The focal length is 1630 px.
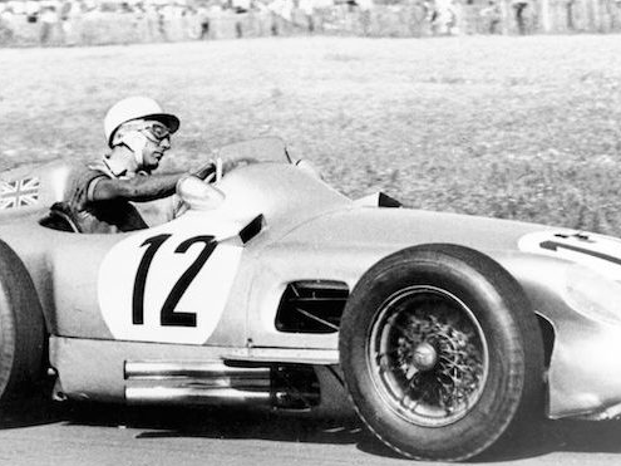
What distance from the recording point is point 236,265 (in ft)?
21.4

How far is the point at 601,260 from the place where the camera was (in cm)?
622

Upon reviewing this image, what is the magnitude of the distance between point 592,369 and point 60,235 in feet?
8.01

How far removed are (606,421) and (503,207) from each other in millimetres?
7026

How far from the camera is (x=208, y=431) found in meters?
6.79

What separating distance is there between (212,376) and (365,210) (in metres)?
1.04

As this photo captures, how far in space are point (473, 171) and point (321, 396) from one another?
8.83 m

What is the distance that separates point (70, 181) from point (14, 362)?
3.75 feet

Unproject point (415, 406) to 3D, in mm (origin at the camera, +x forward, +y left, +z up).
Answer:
(5989, -388, -637)

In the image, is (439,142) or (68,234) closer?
(68,234)

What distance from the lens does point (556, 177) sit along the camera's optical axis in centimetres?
1447

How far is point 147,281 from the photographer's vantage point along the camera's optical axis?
6.64 meters

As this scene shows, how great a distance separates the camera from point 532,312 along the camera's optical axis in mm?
5708

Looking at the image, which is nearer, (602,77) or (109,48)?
(602,77)

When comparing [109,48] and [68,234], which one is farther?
[109,48]

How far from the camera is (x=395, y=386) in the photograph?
19.7 feet

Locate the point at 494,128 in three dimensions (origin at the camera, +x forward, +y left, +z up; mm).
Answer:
(16824, -1902, 1074)

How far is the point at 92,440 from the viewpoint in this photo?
669 centimetres

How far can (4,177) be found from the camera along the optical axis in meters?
7.63

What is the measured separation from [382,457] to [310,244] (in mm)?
909

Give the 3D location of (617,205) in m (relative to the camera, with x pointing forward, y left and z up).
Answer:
(13.41, -2.53, 0.23)

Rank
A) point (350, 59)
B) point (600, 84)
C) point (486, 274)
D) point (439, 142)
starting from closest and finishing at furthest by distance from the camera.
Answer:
point (486, 274)
point (439, 142)
point (600, 84)
point (350, 59)

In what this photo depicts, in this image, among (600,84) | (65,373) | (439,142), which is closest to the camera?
(65,373)
